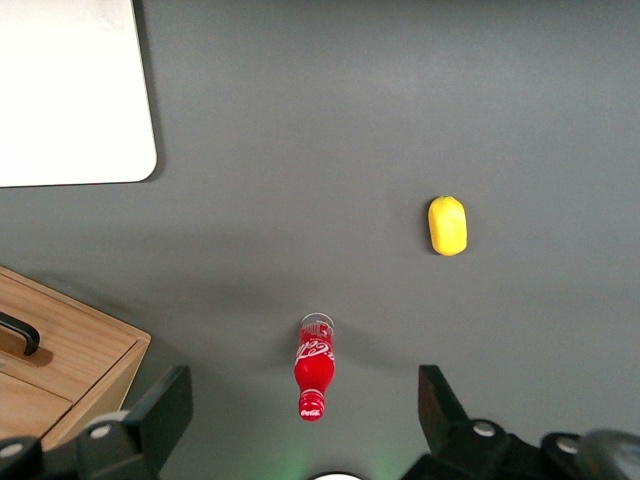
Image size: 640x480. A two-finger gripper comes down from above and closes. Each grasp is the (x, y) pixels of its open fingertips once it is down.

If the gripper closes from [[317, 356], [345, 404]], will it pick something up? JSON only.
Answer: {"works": false, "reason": "misses"}

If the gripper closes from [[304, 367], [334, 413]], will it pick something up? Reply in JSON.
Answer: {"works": true}

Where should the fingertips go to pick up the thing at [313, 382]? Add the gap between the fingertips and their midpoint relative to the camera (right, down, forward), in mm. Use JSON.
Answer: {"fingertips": [[290, 387], [333, 389]], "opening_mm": 49, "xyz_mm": [-15, 170, 440]}

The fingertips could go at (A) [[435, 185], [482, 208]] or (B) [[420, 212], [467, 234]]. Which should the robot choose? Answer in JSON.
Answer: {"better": "B", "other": "slips"}

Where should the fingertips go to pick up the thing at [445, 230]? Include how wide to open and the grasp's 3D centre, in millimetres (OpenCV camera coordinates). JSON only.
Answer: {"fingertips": [[421, 247], [469, 201]], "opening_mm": 89, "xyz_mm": [164, -21, 528]}

